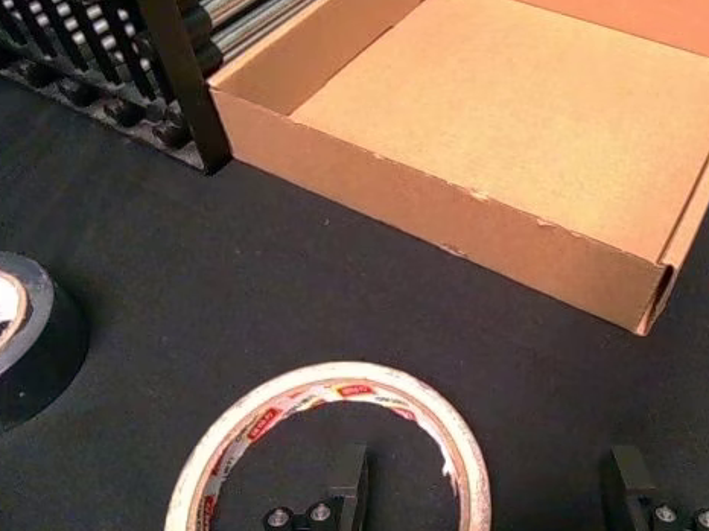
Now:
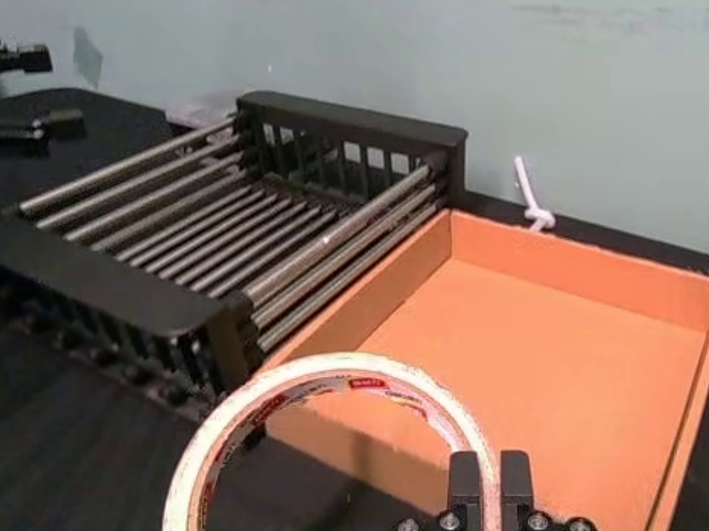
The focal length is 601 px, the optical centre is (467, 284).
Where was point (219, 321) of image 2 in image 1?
out of view
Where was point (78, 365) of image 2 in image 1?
[12, 86]
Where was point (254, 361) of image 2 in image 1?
[210, 62]
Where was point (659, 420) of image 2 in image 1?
[683, 154]
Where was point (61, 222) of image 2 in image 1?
out of view
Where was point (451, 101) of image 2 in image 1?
out of view
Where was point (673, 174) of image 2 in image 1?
out of view
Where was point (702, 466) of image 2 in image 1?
out of view
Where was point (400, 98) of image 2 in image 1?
out of view
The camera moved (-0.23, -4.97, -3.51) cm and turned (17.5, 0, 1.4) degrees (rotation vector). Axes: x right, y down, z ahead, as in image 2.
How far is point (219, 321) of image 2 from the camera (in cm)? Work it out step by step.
Match in image 1: out of view, so can't triangulate
Depth by eye ≈ 26.2 cm
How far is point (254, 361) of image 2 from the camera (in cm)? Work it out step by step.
Match in image 1: (210, 62)
Lens distortion: small
With the camera's turn undone = (210, 62) rotated by (-17.5, 0, -1.4) degrees = (222, 261)
Disparity in y = 261 − 361 = -100 px
Pixels from centre = 261 − 284 = -23 px
Depth = (focal length × move down − pixels from centre × move ahead) / disparity = (601 × (-4.97) − (-23) × (-3.51)) / (-100) = (-2986.97 − 80.73) / (-100) = -3067.7 / (-100) = 30.7 cm
